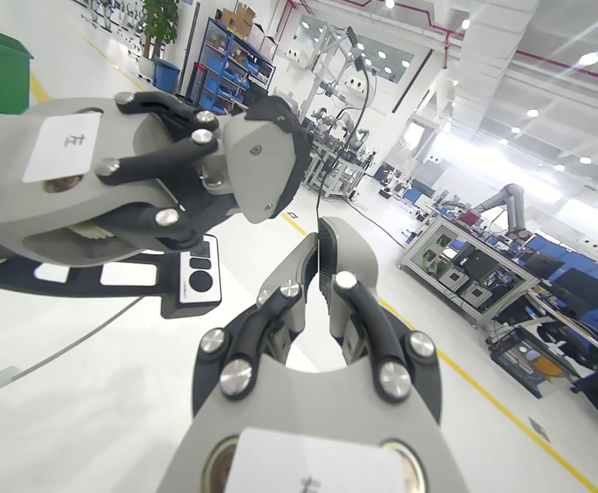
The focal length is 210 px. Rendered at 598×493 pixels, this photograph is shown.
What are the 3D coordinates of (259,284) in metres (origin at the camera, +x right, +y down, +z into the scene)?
(-0.410, 0.385, 1.486)

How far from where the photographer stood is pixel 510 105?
17.105 feet

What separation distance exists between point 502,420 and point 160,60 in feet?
23.935

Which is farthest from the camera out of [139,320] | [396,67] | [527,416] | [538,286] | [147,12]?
[396,67]

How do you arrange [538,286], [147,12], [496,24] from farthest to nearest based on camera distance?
[147,12] → [496,24] → [538,286]

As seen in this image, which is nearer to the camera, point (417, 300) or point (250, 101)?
point (417, 300)

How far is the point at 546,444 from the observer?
1614mm

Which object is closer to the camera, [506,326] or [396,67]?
[506,326]

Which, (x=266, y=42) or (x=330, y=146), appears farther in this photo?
(x=266, y=42)

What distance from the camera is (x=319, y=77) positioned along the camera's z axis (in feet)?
12.560

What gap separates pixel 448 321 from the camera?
8.109ft

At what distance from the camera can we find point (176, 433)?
0.266m

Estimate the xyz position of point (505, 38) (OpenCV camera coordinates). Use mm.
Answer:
(3149, -3223, 3468)

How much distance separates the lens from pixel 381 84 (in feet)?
19.595

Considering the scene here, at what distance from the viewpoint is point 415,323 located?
2.067m

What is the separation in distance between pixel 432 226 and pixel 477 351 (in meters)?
1.492

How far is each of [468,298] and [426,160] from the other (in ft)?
16.417

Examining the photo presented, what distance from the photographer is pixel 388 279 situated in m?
2.583

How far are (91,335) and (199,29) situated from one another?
6.073m

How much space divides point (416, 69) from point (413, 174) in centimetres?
280.4

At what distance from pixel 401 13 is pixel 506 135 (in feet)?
13.871

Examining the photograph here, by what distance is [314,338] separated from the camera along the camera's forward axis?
52.95 inches

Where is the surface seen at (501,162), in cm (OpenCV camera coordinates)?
(532.7, -196.4, 601.8)
